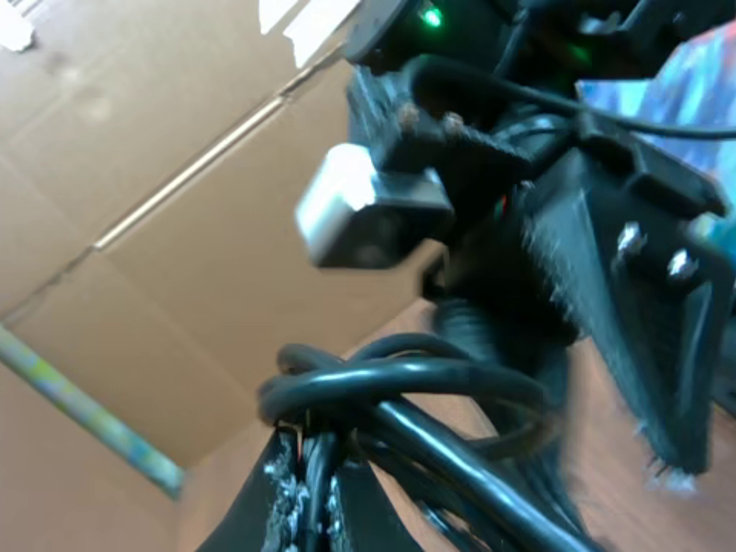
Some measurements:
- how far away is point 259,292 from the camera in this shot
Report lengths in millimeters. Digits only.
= 858
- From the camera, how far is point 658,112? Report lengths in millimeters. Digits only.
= 955
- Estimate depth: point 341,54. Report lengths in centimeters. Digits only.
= 75.5
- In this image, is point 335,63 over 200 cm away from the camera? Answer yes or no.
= no
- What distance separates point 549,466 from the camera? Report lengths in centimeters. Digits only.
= 16.8
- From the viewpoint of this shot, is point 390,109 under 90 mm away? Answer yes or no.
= no
